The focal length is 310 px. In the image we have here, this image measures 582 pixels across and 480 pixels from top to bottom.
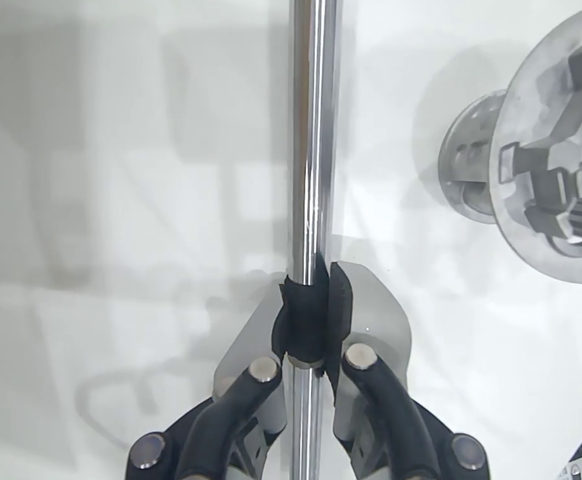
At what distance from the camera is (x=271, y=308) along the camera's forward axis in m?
0.107

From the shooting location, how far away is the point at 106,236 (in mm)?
138

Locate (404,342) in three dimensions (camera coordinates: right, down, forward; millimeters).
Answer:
(33, 31, 89)

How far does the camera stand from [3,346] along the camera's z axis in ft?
0.531

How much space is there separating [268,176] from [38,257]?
110mm

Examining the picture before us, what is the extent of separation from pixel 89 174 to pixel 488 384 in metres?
0.196

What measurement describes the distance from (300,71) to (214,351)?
0.121 meters

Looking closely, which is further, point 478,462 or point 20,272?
point 20,272

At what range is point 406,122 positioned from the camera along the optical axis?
0.364ft

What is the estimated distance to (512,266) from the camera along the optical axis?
0.117 m

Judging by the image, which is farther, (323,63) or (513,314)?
(513,314)

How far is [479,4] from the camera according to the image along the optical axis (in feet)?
0.324

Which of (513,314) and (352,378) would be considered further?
(513,314)

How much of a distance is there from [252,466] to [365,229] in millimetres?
87

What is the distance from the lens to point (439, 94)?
0.107m

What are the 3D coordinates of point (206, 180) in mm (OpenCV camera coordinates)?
(-33, -22, 126)

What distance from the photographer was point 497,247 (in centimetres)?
11.6

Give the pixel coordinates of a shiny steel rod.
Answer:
[315, 93]
